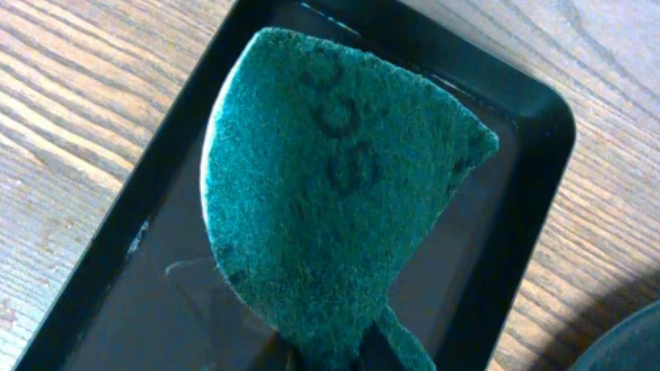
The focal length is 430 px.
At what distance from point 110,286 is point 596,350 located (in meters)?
0.27

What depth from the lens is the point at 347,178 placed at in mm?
77

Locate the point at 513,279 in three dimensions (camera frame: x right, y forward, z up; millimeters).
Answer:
(93, 215, -48)

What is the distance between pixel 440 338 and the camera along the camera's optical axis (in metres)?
0.24

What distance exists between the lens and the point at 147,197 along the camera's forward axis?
208mm

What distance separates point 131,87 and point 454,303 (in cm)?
21.6

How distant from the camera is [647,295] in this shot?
0.27 m

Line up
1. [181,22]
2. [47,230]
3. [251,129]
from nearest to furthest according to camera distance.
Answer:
[251,129], [47,230], [181,22]

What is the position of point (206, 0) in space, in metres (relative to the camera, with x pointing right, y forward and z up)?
(-0.072, 0.246, 0.107)

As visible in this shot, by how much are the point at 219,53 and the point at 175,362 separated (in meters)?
0.16

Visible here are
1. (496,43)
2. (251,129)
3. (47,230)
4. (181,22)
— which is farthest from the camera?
(496,43)

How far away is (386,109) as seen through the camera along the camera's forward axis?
0.261 ft

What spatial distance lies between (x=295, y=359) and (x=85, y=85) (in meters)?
0.21

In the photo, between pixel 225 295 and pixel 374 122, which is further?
pixel 225 295

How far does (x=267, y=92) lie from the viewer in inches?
3.05

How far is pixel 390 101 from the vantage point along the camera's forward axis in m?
0.08

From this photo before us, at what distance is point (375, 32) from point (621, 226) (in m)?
0.20

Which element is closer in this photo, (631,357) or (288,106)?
(288,106)

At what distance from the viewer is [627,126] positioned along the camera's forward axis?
28.0cm

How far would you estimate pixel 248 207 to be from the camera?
0.248 feet

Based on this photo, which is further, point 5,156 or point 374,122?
point 5,156

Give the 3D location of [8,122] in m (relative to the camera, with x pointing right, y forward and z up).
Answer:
(-0.169, 0.219, 0.033)
